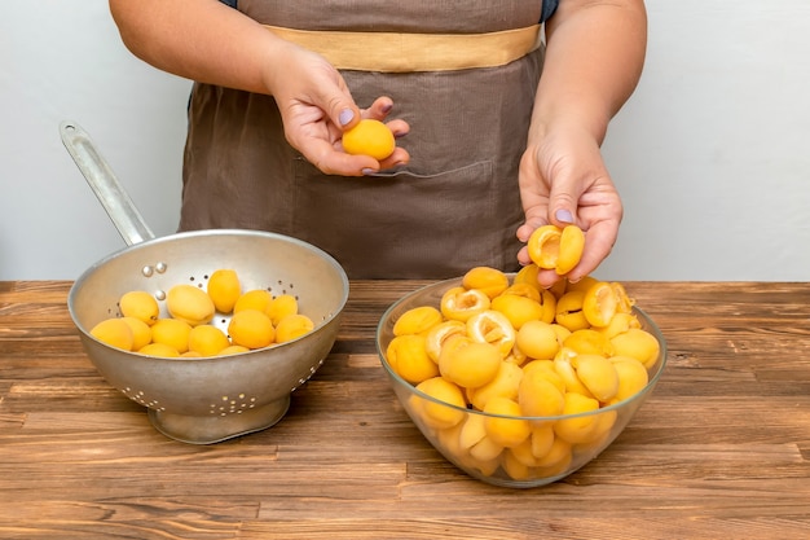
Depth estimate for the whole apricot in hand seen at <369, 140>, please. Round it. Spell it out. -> Four feet.
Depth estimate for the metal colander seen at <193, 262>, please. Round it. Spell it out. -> Four feet.
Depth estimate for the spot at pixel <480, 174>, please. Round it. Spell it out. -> Five feet.
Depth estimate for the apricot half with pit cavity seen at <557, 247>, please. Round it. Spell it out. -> Four feet.
